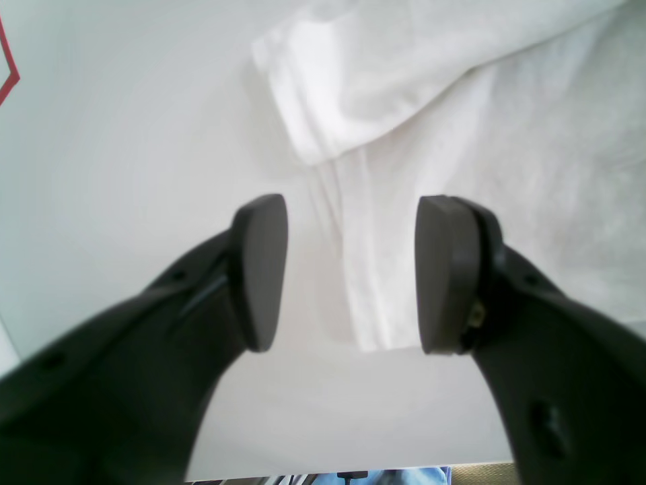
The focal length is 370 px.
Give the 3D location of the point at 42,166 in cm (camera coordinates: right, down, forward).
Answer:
(-25.9, -7.0, 36.3)

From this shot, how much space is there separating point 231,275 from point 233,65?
6.77 inches

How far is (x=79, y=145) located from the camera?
323mm

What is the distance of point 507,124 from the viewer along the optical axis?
146 millimetres

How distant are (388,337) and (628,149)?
0.14m

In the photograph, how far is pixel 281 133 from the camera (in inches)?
8.21

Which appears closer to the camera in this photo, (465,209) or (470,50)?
(465,209)

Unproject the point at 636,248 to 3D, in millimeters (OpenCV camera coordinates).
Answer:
(123, 2, 131)

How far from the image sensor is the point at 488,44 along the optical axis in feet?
0.47

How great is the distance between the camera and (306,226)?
21.5cm

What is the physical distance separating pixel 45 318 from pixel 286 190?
37.1cm

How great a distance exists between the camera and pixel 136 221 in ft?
1.00

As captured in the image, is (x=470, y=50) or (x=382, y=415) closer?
(x=470, y=50)

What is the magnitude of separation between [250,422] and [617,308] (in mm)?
257

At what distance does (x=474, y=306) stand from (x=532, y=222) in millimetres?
91

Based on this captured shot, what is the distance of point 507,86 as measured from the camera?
0.472 feet

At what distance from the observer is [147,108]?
0.27 metres

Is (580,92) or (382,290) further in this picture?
(382,290)

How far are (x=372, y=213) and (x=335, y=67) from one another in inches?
2.93

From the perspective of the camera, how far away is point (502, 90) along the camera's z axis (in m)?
0.14

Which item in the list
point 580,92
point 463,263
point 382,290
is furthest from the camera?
point 382,290

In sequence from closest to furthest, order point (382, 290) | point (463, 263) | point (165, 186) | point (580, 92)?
point (463, 263) → point (580, 92) → point (382, 290) → point (165, 186)

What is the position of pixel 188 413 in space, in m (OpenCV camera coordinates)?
(-0.028, 0.037, 0.081)
